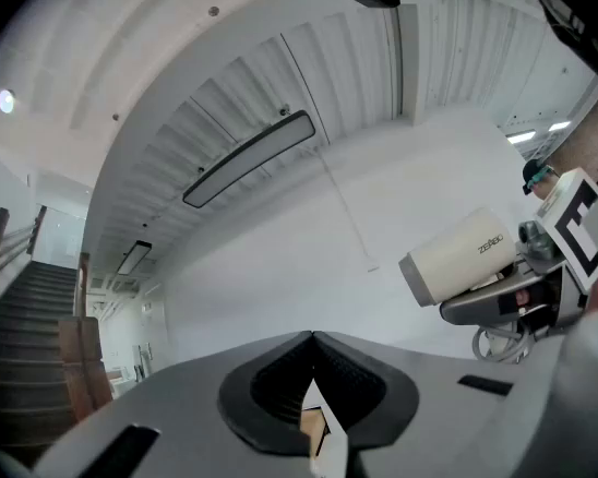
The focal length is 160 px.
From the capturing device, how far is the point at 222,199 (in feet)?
5.671

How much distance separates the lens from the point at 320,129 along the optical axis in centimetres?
131.4

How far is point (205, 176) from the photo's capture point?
1.076 m

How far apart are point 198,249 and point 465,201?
2649 mm

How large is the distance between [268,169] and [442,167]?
1.555 meters

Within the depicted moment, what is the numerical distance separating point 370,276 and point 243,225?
1245mm

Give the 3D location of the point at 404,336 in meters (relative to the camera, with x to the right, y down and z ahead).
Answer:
(0.681, 0.635, 0.835)

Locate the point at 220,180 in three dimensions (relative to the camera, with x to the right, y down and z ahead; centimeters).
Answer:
(-56.6, -42.6, 112.5)

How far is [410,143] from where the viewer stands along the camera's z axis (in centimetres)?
115.6

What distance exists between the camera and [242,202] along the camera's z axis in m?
1.700

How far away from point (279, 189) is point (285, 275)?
80.9cm

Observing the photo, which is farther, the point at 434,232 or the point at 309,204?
the point at 309,204

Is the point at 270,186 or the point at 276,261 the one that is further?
the point at 270,186

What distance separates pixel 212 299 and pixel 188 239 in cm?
92.3

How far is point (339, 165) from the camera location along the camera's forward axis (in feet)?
4.466

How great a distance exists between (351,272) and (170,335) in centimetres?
247.7

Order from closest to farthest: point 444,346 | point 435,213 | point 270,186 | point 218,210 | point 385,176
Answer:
point 444,346 < point 435,213 < point 385,176 < point 270,186 < point 218,210

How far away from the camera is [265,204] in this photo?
1.563m

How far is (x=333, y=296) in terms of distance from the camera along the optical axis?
43.28 inches

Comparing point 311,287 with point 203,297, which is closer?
point 311,287

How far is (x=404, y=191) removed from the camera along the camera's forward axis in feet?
3.564

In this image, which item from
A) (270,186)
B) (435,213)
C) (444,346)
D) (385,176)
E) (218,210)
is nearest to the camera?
(444,346)

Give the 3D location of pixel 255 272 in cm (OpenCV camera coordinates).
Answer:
(-38.1, 28.9, 140.8)
